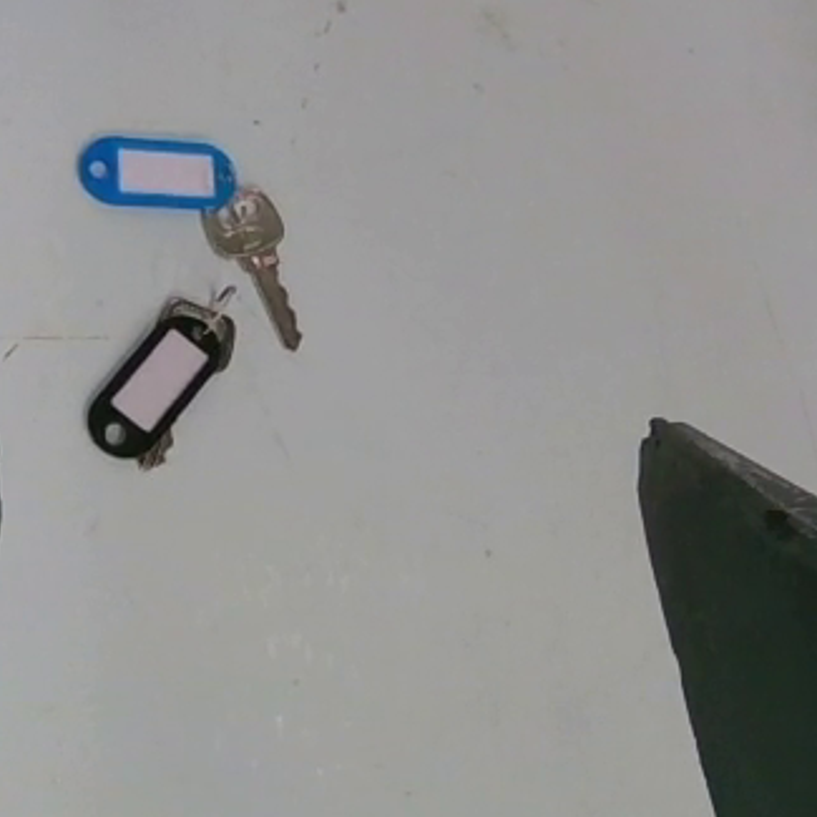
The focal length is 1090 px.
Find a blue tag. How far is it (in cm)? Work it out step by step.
Position in the image: (172, 174)
Edge pixels: (78, 167), (234, 178)
Size in pixels = sqrt((234 - 78)**2 + (178 - 167)**2) = 156 px
Physical size ~ 4.8 cm
Distance = focal length * physical size / size in pixels = 1090 * 4.8 / 156 = 33.5 cm
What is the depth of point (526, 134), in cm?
40.0
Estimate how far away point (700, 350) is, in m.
0.409
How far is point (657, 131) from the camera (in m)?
0.427
